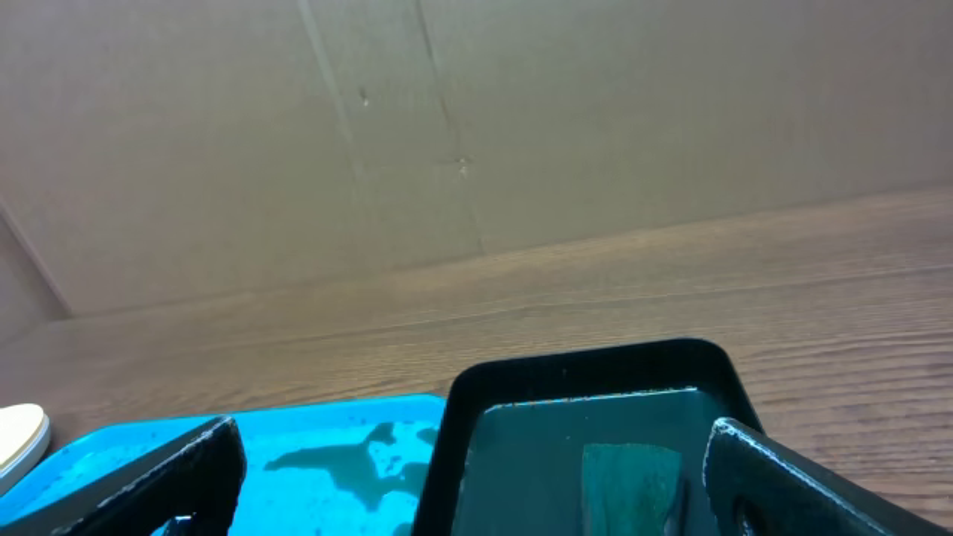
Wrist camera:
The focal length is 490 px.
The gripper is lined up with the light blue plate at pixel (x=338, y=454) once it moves 4.1 inches left and 8.5 inches down.
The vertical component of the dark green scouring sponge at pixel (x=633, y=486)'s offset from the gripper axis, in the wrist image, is 5.4 inches down.
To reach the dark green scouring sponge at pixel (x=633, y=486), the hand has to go right.
